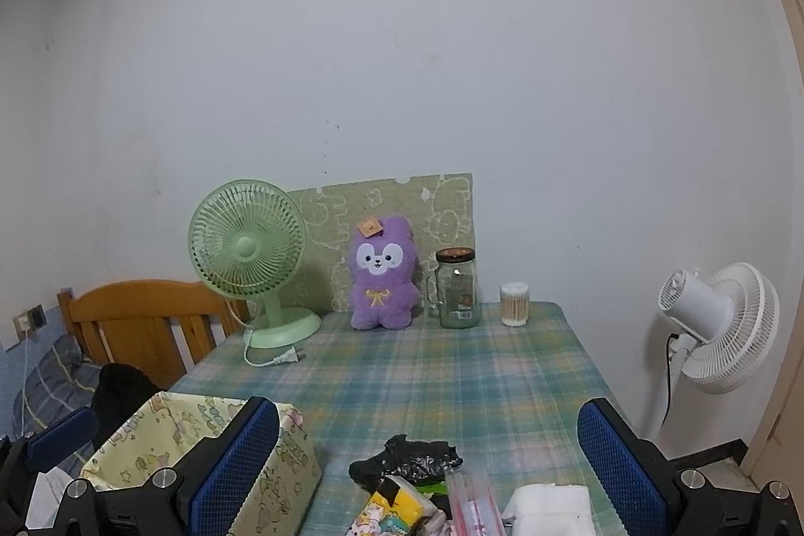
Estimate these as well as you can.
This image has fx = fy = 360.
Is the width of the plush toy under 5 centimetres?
No.
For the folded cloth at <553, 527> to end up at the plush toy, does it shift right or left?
Left.
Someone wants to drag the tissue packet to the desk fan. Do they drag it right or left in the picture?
Left.
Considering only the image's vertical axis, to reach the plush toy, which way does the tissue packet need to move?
Up.
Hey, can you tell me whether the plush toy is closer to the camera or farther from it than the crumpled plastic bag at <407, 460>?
Farther.
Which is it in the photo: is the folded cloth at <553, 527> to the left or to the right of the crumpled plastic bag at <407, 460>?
Right.
